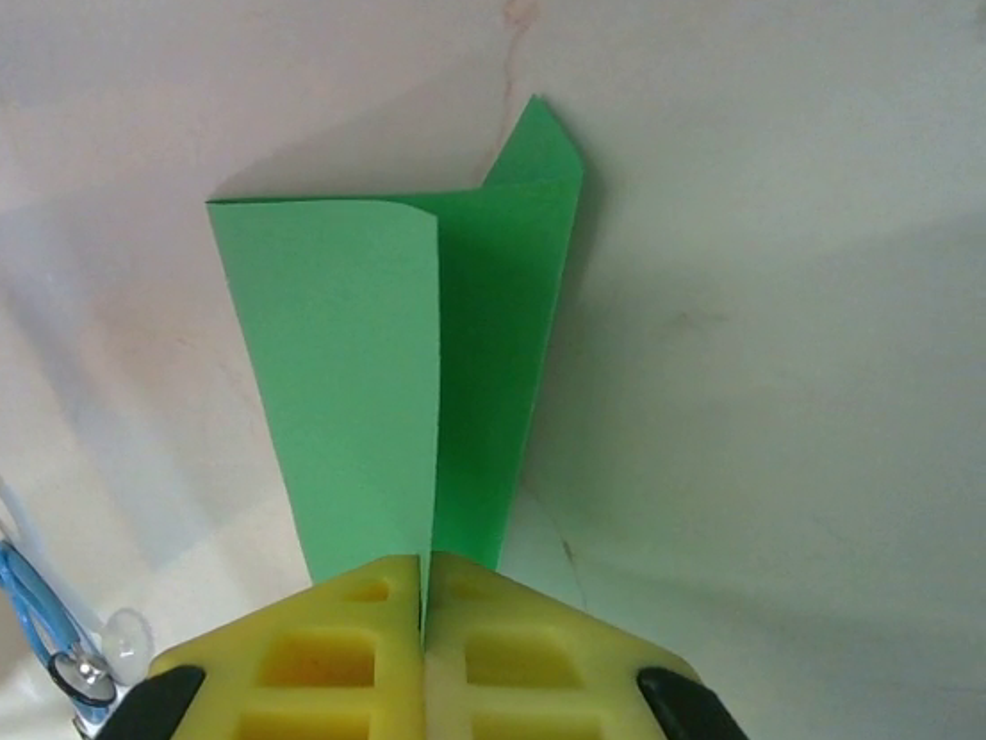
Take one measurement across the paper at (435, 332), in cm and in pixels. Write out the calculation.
Physical span ~ 5.9 cm
Opposite edges: (397, 196), (498, 558)
Apparent span = sqrt((498 - 397)**2 + (558 - 196)**2) = 376 px
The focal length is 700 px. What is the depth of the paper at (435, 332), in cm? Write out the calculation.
Distance from the camera = focal length * physical span / apparent span = 700 * 5.9 / 376 = 11.0 cm
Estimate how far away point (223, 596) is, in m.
0.226
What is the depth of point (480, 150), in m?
0.089
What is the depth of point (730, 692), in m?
0.096
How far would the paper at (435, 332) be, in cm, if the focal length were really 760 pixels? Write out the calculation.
Distance from the camera = focal length * physical span / apparent span = 760 * 5.9 / 376 = 11.9 cm
